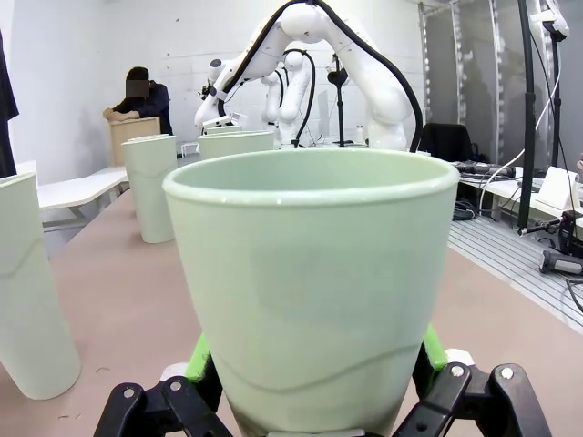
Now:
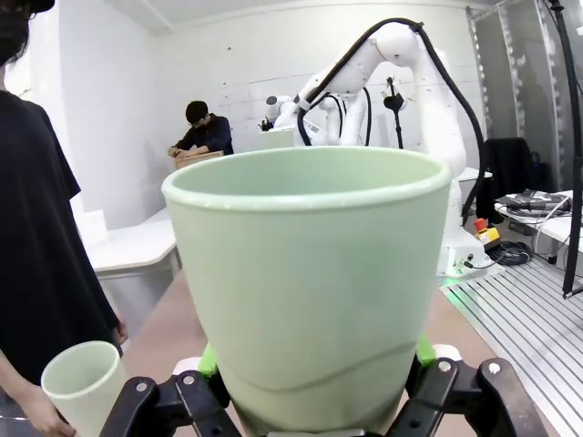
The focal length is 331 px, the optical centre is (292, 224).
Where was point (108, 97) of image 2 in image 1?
[53, 53]
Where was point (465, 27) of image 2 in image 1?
[416, 22]
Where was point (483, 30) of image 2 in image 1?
[433, 25]
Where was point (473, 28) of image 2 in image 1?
[423, 23]
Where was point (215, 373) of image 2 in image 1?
on the gripper
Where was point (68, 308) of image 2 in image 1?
out of view
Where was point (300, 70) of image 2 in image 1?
[245, 46]
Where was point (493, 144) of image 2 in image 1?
[433, 127]
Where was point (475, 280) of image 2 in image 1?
hidden
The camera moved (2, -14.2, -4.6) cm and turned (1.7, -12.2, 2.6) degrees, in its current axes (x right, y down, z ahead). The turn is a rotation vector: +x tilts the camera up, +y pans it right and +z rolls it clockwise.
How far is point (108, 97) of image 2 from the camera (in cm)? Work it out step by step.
In image 1: (53, 53)
Lens distortion: too large to triangulate
Depth ≈ 209.2 cm
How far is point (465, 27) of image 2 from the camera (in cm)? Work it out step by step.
In image 1: (416, 22)
Lens distortion: too large to triangulate
Depth ≈ 332.4 cm
